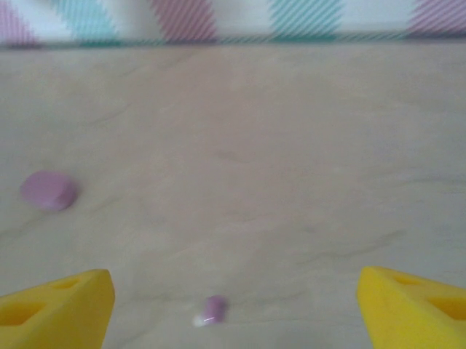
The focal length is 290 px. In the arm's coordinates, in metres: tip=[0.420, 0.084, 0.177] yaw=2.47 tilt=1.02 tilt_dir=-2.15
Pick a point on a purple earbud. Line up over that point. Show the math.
Purple earbud: at (213, 310)
Spot straight below the gripper: (266, 322)
Error right in the image ≈ -0.042 m
Error up in the image ≈ 0.009 m
Image right, in the arm's axes = (cos(yaw), sin(yaw)) = (cos(2.47), sin(2.47)) = (-0.783, 0.622)
Image up, in the arm's axes = (-sin(yaw), cos(yaw)) = (-0.622, -0.783)
Move = error right × image right + error up × image up = -0.042 × (-0.783, 0.622) + 0.009 × (-0.622, -0.783) = (0.027, -0.033) m
New position = tip + move = (0.420, 0.084) + (0.027, -0.033) = (0.447, 0.051) m
Length of the move = √(0.027² + (-0.033)²) = 0.043 m
Lined up before moving (within 0.02 m)? 0.043 ≥ 0.02, so no
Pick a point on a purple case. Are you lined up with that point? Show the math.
Purple case: at (48, 190)
Spot straight below the gripper: (266, 322)
Error right in the image ≈ -0.229 m
Error up in the image ≈ 0.132 m
Image right, in the arm's axes = (cos(yaw), sin(yaw)) = (cos(2.47), sin(2.47)) = (-0.783, 0.622)
Image up, in the arm's axes = (-sin(yaw), cos(yaw)) = (-0.622, -0.783)
Move = error right × image right + error up × image up = -0.229 × (-0.783, 0.622) + 0.132 × (-0.622, -0.783) = (0.097, -0.246) m
New position = tip + move = (0.420, 0.084) + (0.097, -0.246) = (0.517, -0.162) m
Length of the move = √(0.097² + (-0.246)²) = 0.264 m
Lined up (within 0.02 m)? 0.264 ≥ 0.02, so no
